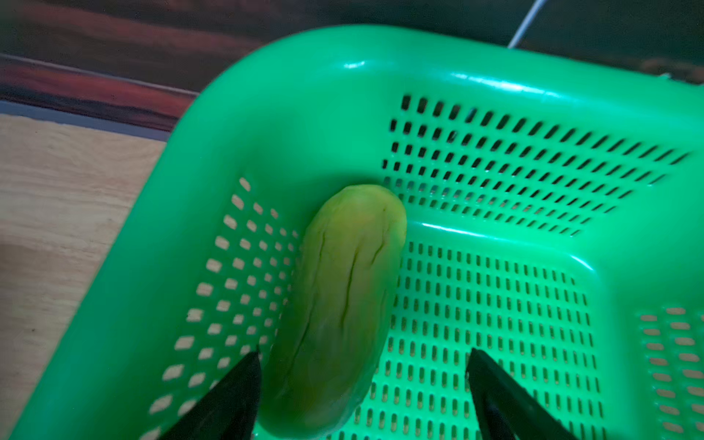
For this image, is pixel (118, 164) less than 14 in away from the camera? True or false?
True
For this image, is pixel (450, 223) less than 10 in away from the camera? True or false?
True
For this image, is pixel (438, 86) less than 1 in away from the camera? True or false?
False
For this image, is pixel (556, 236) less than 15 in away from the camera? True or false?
True
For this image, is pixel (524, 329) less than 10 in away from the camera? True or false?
True
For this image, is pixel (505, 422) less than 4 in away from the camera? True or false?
True
